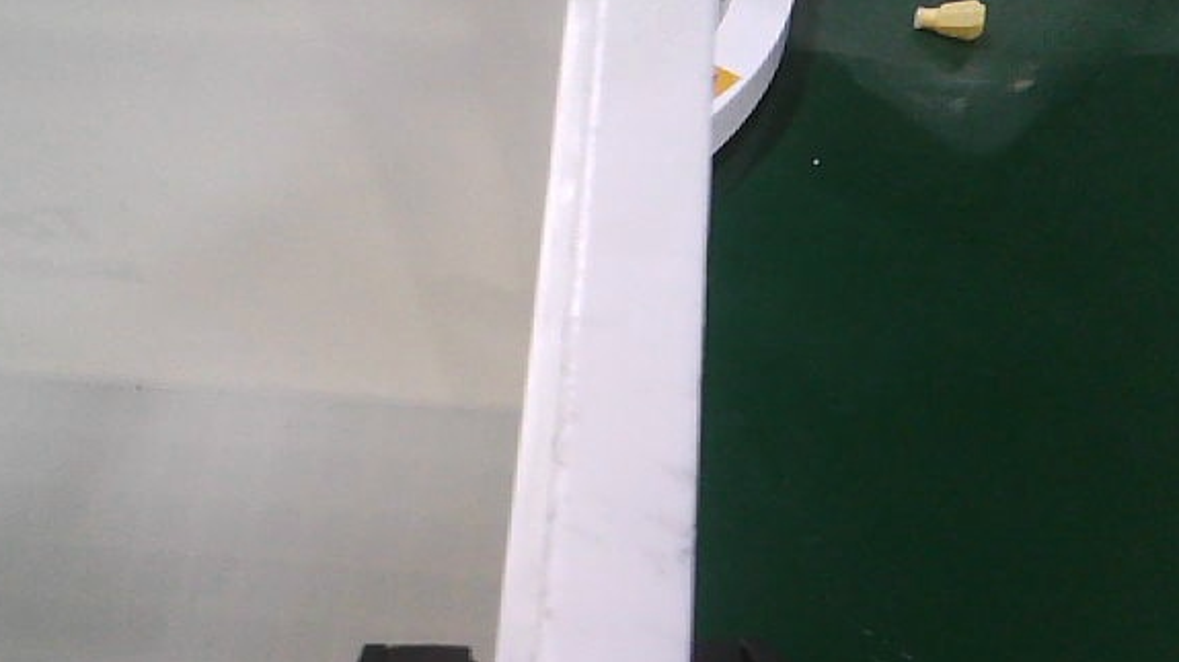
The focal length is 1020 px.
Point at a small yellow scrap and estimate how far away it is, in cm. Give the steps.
Position in the image: (962, 21)
Opposite edges: (915, 20), (984, 20)
Apparent size = 984 - 915 = 69 px
Physical size: about 4.5 cm
Distance from the camera = focal length * physical size / apparent size = 1020 * 4.5 / 69 = 66.5 cm
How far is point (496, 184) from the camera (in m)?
0.233
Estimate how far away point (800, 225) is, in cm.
61.1
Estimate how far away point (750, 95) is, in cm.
63.6
